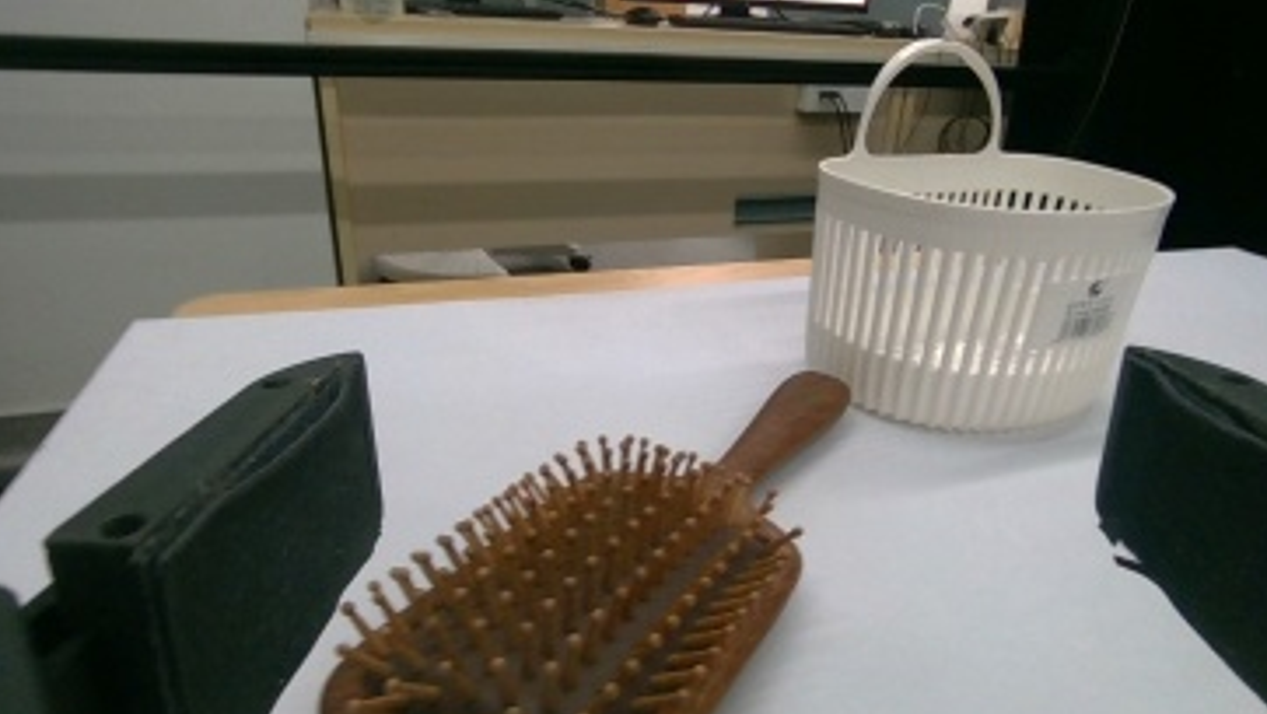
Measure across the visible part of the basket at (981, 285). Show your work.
Actual span: about 13.8 cm
Edges: (821, 193), (1131, 303)
Span in pixels = sqrt((1131 - 821)^2 + (303 - 193)^2) = 329 px
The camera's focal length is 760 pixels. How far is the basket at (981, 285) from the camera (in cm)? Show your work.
Depth = focal length * actual span / span in pixels = 760 * 13.8 / 329 = 31.9 cm
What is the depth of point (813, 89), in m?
1.56
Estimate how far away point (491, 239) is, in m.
1.51
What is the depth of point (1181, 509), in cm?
7.8
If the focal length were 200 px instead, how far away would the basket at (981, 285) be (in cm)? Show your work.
Depth = focal length * actual span / span in pixels = 200 * 13.8 / 329 = 8.4 cm
